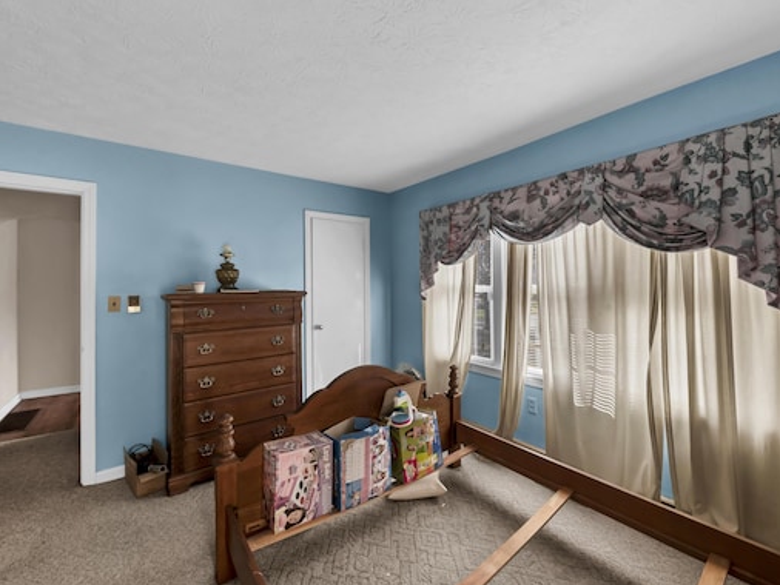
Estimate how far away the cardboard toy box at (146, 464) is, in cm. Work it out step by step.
Endpoints: (153, 438), (153, 494)
Actual size ~ 37.4 cm
Size in the image = 494 - 438 = 56 px
Focal length ~ 380 px
Distance = focal length * actual size / size in the image = 380 * 37.4 / 56 = 253.8 cm
